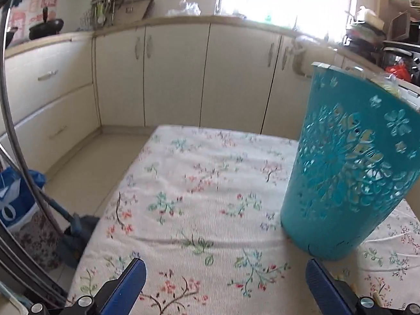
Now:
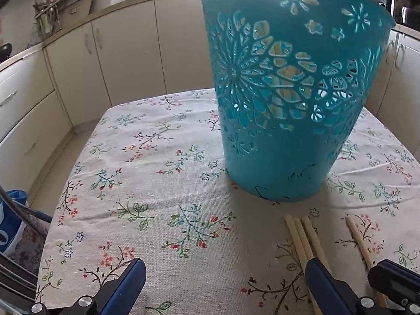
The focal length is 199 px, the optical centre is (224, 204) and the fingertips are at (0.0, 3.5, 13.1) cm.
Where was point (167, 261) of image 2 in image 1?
[231, 298]
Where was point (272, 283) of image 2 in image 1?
out of view
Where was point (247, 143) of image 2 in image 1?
[318, 212]
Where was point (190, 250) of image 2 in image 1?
[253, 291]
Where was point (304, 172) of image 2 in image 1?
[350, 242]
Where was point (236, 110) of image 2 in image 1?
[320, 185]
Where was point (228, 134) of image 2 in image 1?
[301, 199]
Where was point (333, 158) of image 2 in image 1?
[370, 233]
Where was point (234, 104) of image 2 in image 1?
[321, 180]
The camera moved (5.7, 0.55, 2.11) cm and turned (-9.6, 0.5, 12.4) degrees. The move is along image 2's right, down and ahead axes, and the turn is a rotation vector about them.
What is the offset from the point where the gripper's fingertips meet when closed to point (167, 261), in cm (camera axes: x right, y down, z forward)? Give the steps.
Same point in image 1: (231, 298)
Lens distortion: too large to triangulate
Estimated depth ≈ 12.9 cm
Right of the camera ≈ -4.0 cm
Down from the camera ≈ 4.0 cm
From the fingertips = (right, down, depth) - fingertips = (-4.0, 4.0, 12.9) - (0.0, 3.5, 13.1) = (-4.0, 0.5, -0.2) cm
Is that point where the fingertips would close? maybe
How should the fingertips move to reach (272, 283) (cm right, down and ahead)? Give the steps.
Same point in image 1: out of view, so can't triangulate
Estimated depth ≈ 12.0 cm
Right of the camera ≈ 3.2 cm
Down from the camera ≈ 5.2 cm
From the fingertips = (right, down, depth) - fingertips = (3.2, 5.2, 12.0) - (0.0, 3.5, 13.1) = (3.2, 1.7, -1.1) cm
Is that point where the fingertips would close? maybe
